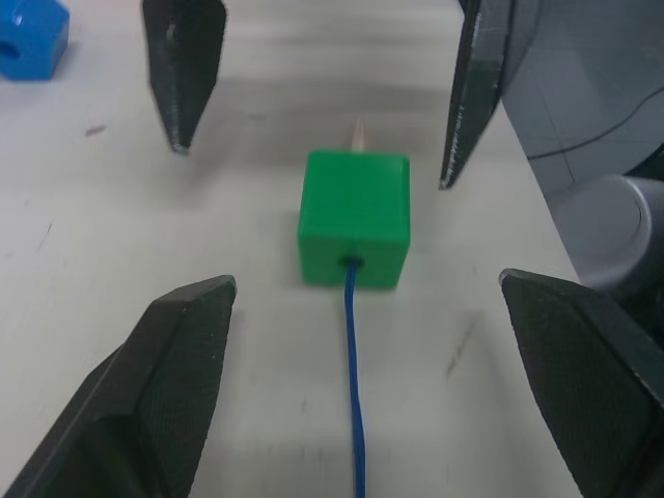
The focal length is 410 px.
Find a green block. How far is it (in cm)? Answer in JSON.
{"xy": [356, 192], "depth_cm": 10.9}
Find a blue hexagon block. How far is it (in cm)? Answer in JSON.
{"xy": [33, 25], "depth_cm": 15.9}
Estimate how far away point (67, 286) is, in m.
0.122
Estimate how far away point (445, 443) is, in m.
0.100
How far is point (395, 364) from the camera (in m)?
0.111
